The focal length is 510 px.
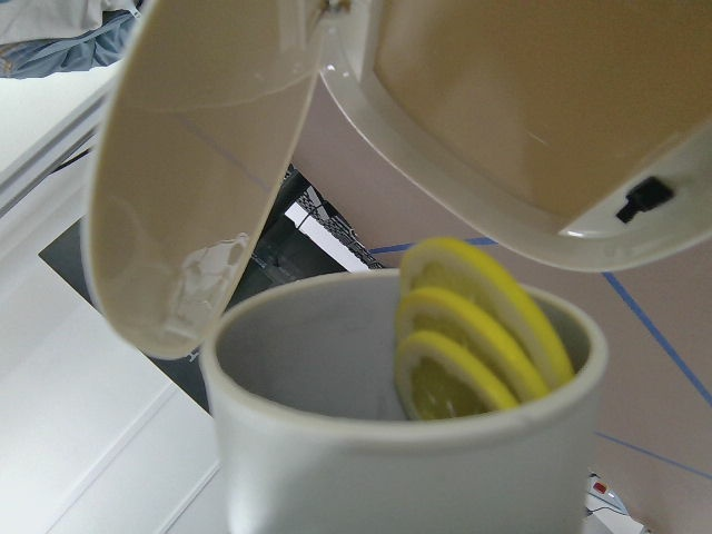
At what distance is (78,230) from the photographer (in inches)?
33.71

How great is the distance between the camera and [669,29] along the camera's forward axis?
0.442 ft

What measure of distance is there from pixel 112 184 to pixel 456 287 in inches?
3.26

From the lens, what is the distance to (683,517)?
78.6 centimetres

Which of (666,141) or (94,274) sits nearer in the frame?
(94,274)

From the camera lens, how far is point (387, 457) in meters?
0.08

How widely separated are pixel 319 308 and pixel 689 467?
66.9 cm

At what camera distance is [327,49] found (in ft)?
0.58

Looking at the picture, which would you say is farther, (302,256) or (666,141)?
(302,256)

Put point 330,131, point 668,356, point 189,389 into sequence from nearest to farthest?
point 668,356
point 330,131
point 189,389

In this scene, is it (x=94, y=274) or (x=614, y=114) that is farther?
(x=614, y=114)

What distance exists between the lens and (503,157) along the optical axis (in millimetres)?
188

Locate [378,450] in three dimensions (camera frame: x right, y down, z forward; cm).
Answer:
(0.3, 2.7, 7.6)

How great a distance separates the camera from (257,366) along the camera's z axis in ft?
0.44

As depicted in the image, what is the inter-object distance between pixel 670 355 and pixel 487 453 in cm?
44.8

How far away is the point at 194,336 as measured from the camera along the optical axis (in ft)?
0.41

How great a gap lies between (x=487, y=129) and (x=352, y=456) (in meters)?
0.14

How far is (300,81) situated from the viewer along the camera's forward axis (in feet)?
0.55

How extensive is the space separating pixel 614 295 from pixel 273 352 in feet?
1.24

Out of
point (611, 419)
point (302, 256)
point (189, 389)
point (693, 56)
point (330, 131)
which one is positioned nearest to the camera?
point (693, 56)

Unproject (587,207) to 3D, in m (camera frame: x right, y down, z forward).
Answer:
(0.074, -0.019, 0.165)

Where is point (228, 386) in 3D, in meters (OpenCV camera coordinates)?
(-0.024, 0.022, 0.095)

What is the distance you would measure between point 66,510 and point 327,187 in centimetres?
230.7
